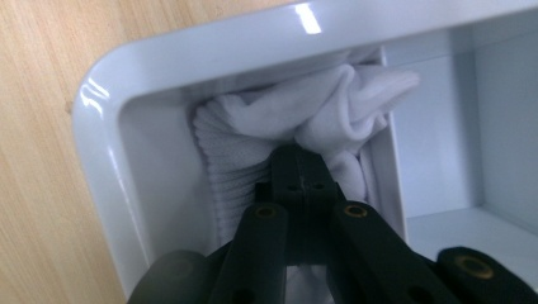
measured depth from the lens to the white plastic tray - 2.2 in
